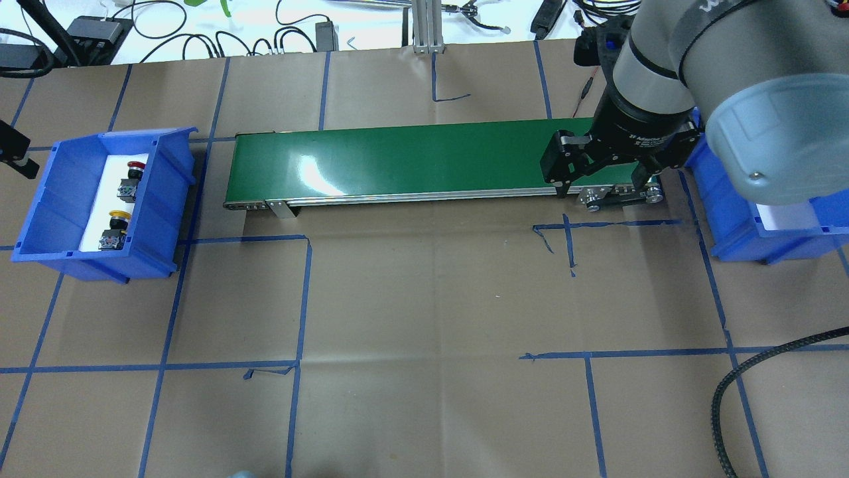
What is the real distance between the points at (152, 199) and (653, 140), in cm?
80.4
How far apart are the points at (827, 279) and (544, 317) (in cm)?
49.7
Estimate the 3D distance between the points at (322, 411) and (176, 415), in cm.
24.5
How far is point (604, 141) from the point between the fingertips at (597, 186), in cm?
12.3
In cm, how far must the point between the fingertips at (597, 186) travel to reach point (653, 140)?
14.5
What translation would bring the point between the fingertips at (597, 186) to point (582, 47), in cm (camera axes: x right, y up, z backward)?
-5.4, 12.2, 10.4
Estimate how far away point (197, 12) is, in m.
1.289
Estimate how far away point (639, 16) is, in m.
0.339
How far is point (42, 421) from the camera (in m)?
0.778
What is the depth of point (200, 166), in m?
0.981
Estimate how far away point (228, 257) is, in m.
0.888
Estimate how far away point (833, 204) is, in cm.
78.7
